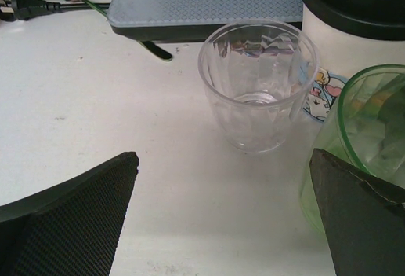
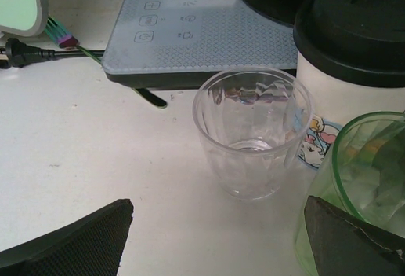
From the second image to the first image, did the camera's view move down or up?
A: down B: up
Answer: A
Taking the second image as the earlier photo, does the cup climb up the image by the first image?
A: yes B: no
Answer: A
